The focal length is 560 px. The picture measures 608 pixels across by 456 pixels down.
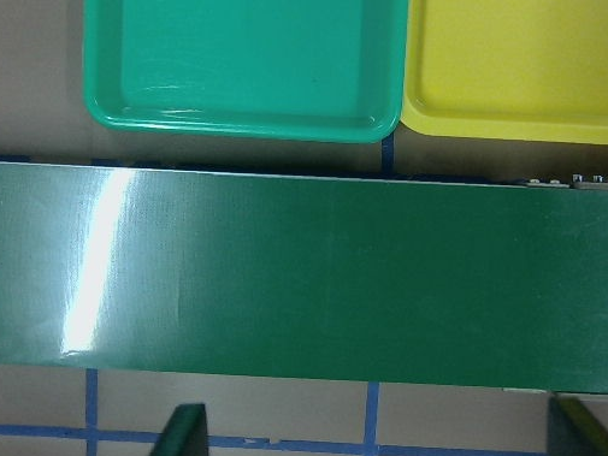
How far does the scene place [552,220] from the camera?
39.7 cm

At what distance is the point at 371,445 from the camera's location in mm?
494

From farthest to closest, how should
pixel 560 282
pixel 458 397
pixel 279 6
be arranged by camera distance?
pixel 458 397
pixel 279 6
pixel 560 282

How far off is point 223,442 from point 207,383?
0.181ft

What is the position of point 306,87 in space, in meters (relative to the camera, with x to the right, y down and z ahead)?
(0.002, -0.116, 0.456)

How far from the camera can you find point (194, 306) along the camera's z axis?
42.3 cm

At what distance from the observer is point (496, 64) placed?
448 mm

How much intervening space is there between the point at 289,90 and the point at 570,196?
0.231 meters

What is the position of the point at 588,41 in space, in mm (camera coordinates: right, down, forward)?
(232, -152, 441)

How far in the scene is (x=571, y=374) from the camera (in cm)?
40.8

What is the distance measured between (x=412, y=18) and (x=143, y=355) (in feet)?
1.098

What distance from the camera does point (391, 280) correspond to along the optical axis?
1.345 ft

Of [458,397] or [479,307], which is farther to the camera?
[458,397]

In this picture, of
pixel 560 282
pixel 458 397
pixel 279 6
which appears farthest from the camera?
pixel 458 397

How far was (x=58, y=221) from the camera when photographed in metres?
0.422

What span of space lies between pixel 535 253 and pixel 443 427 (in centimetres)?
18.5

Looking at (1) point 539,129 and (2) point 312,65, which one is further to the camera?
(2) point 312,65

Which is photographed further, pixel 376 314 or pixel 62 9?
pixel 62 9

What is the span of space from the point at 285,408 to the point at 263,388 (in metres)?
0.027

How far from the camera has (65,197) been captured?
419mm

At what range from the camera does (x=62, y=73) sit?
47.3 centimetres

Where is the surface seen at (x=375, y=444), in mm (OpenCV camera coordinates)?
(62, 190, 493)

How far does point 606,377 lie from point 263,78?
351mm
